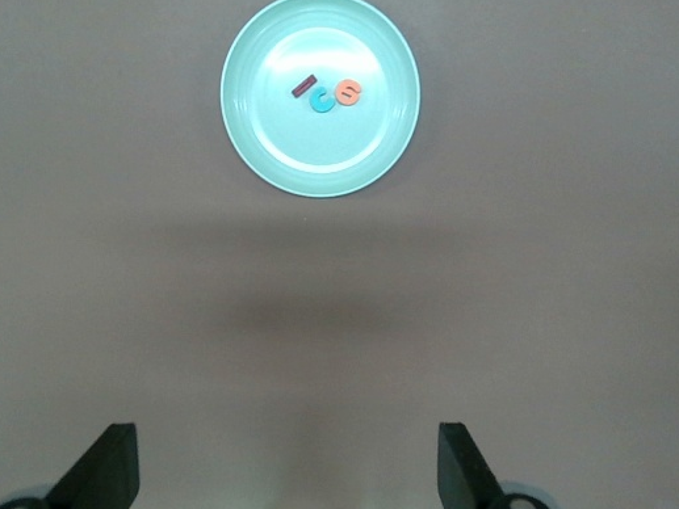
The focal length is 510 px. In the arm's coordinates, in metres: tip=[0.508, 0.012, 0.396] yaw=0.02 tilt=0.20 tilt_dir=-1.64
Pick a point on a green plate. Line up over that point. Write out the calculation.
Green plate: pixel (327, 36)
Where the gripper would land: (317, 199)
Gap right in the image ≈ 0.011 m
Gap up in the image ≈ 0.161 m
Image right, in the arm's axes = (cos(yaw), sin(yaw)) = (cos(0.02), sin(0.02)) = (1.000, 0.020)
Image up, in the arm's axes = (-sin(yaw), cos(yaw)) = (-0.020, 1.000)
Move = gap right * image right + gap up * image up = 0.011 * (1.000, 0.020) + 0.161 * (-0.020, 1.000) = (0.008, 0.161) m
Target = tip + move = (0.508, 0.012) + (0.008, 0.161) = (0.516, 0.173) m
Distance to move = sqrt(0.008^2 + 0.161^2) = 0.161 m
Already lined up (within 0.02 m)? 0.161 >= 0.02, so no
